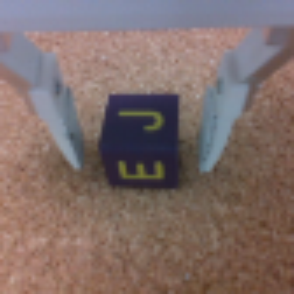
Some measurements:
Question: Does a 1.7 cm opening suffice to grasp the purple block across its width?
Answer: No.

